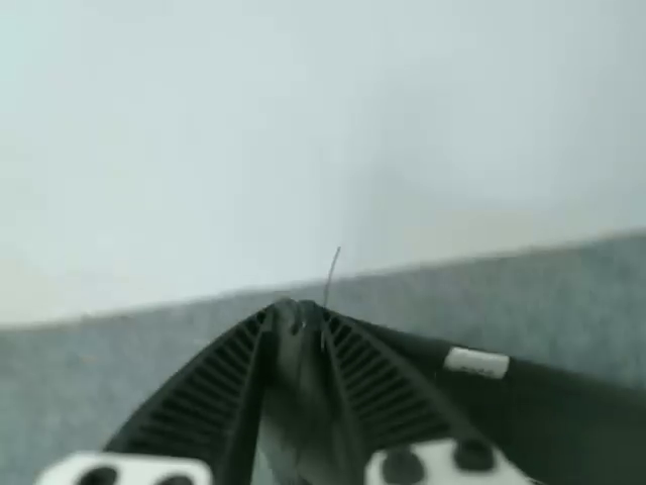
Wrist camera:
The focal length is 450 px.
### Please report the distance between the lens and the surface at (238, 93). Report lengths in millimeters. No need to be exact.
It's roughly 351 mm from the lens.

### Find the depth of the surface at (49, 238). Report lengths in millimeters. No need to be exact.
434 mm.

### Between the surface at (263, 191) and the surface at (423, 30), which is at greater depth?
That's the surface at (263, 191).

